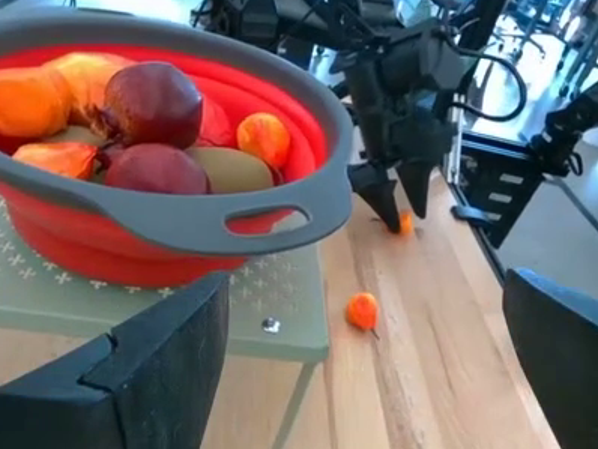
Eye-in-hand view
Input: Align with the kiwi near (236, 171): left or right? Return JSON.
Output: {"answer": "left"}
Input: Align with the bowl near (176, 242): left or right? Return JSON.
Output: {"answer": "left"}
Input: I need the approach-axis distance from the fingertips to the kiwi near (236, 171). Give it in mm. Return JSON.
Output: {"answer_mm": 150}
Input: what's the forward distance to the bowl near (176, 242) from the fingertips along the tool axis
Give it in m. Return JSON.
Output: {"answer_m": 0.04}
